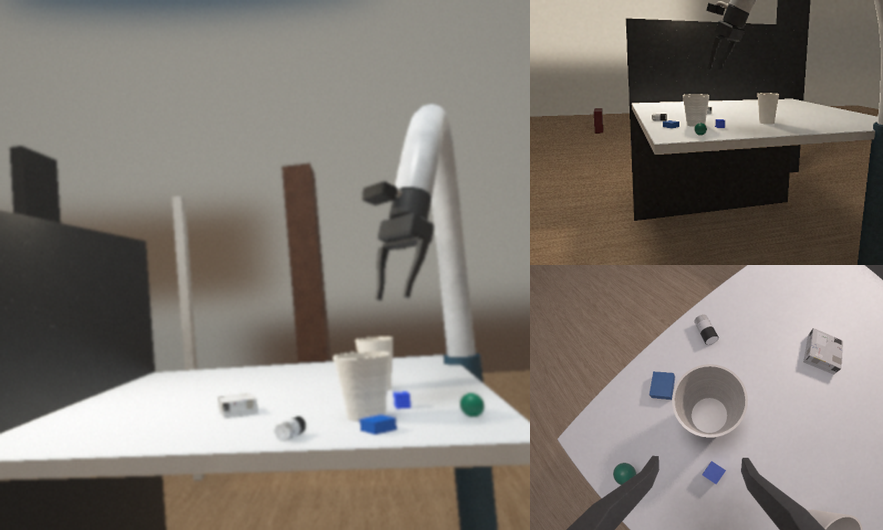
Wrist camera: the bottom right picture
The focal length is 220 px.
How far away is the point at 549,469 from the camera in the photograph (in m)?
0.92

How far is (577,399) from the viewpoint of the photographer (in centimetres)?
102.6

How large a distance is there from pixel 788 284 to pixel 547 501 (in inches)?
53.84

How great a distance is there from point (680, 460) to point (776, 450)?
0.495ft

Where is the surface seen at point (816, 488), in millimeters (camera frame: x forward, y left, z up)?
(318, -183, -151)

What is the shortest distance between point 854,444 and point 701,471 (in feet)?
0.91

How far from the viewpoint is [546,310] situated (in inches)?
47.20

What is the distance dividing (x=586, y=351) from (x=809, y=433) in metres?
1.17

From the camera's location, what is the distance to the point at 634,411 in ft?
1.17

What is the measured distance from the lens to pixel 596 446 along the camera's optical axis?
0.34 meters

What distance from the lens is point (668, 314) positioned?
3.786 feet

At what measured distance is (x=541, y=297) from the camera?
1.24 m

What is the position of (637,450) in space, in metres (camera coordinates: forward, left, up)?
(0.338, 0.109, -0.085)

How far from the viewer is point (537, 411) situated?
3.301 ft

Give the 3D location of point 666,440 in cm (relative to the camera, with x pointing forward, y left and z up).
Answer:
(34.3, 6.2, -6.8)

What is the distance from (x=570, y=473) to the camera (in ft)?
3.03
